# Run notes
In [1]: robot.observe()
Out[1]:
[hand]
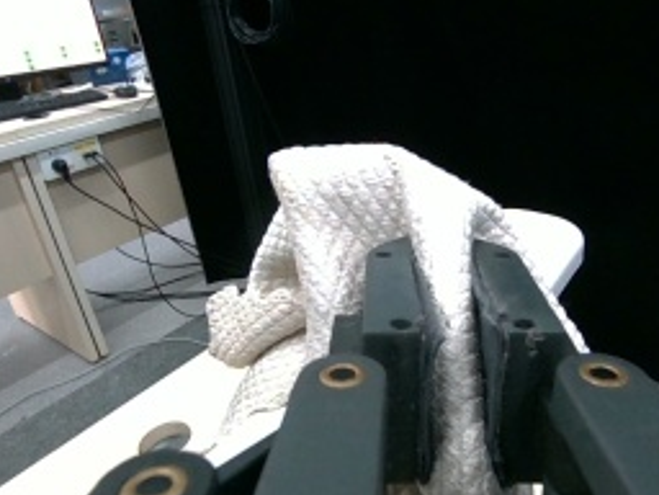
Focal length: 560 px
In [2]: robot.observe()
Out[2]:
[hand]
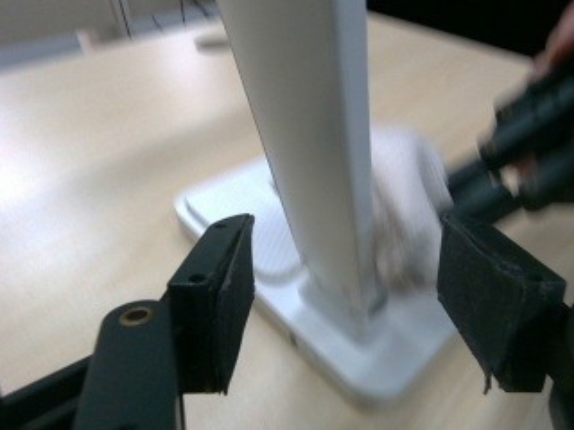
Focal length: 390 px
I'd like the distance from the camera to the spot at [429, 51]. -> Approx. 1.6 feet
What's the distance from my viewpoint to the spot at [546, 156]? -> Approx. 0.6 feet
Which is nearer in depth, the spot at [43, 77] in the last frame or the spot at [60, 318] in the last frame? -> The spot at [60, 318] in the last frame
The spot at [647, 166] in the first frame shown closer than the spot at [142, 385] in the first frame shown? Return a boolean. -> True
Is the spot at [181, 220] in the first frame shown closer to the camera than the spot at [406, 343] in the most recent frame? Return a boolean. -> False
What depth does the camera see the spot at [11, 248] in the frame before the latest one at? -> Approx. 5.3 feet
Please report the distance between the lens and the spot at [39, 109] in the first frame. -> Approx. 5.7 feet
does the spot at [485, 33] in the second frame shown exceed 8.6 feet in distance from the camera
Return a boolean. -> False
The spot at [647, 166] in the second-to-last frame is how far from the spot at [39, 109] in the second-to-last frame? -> Approx. 5.4 feet
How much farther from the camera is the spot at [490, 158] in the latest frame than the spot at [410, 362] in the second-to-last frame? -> 0.3 feet
